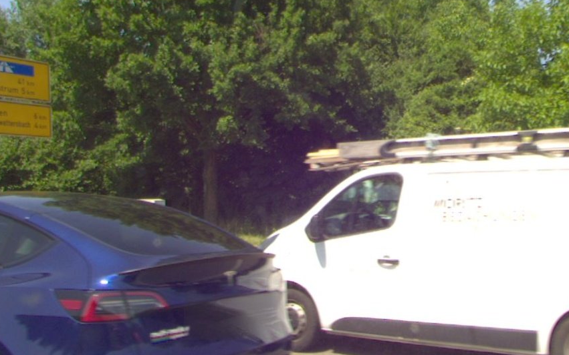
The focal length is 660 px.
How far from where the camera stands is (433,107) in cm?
2361

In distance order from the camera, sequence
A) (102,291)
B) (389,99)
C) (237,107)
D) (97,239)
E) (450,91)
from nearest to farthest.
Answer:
(102,291)
(97,239)
(237,107)
(450,91)
(389,99)

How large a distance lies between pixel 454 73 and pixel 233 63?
9589mm

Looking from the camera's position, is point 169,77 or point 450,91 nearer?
point 169,77

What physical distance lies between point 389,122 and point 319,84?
360 centimetres

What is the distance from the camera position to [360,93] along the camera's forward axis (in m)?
23.7

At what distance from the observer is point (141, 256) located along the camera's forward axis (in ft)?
11.8

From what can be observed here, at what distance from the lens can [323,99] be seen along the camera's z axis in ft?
78.1

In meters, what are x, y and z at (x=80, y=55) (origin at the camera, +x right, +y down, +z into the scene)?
(-7.47, -4.35, 25.66)

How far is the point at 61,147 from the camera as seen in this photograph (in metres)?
26.0

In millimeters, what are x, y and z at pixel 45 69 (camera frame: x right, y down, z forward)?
(-7430, -3250, 21832)

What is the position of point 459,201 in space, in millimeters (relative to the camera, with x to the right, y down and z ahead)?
(1568, 202, 5705)

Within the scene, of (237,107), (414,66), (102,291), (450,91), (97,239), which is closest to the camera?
(102,291)

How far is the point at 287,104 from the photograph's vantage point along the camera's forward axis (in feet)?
72.0

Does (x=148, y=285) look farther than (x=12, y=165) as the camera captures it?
No

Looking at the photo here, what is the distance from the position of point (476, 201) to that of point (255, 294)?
2593 mm

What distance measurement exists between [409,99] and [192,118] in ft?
28.1

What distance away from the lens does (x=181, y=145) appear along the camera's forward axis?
32.0 metres

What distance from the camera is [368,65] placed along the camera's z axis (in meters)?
22.5

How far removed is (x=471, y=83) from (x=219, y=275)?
852 inches

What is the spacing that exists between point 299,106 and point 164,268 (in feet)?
59.1

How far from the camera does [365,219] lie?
22.4ft

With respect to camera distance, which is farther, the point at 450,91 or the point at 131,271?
the point at 450,91
